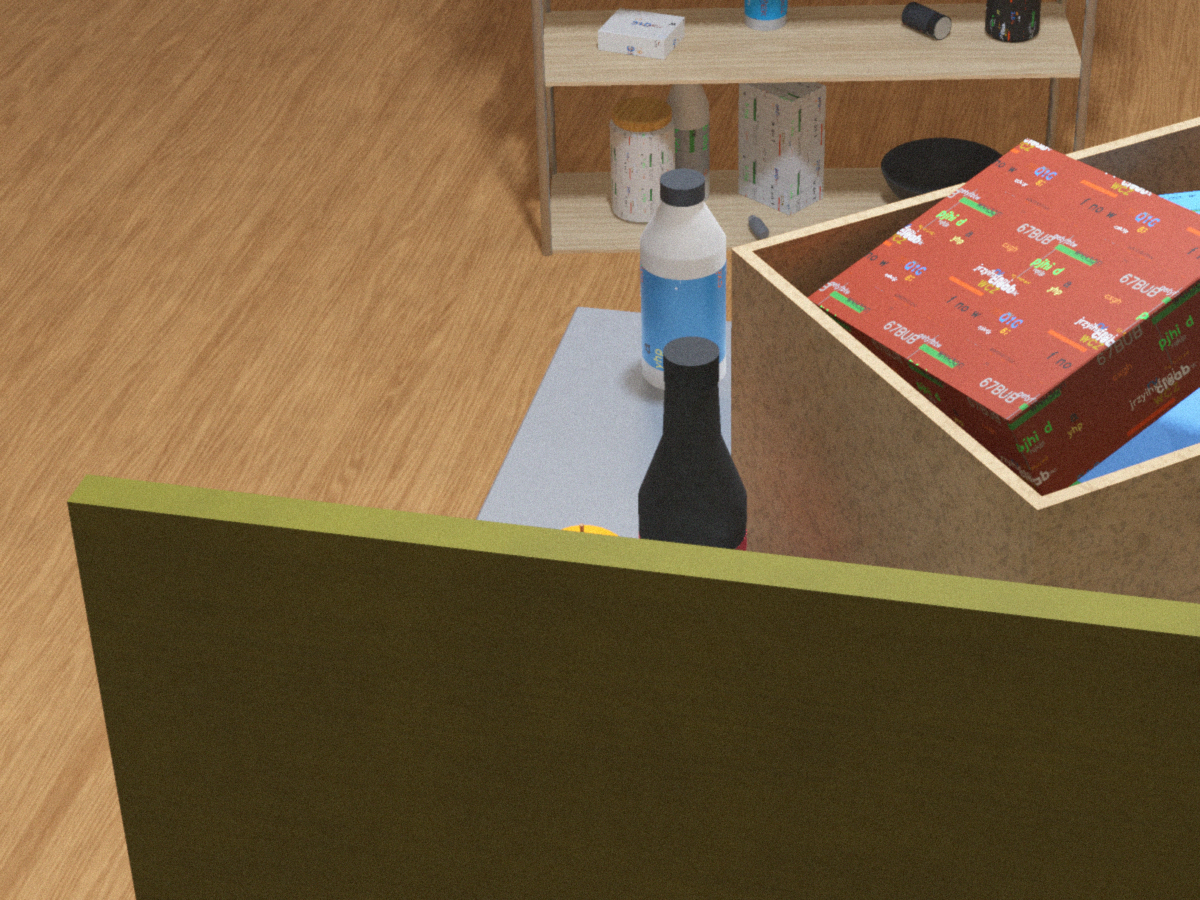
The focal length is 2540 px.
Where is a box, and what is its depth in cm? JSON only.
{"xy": [1036, 311], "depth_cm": 135.2}
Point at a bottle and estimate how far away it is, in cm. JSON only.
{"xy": [681, 272], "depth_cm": 168.8}
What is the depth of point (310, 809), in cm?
108.5
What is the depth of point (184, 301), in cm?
329.5
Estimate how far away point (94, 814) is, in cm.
247.1
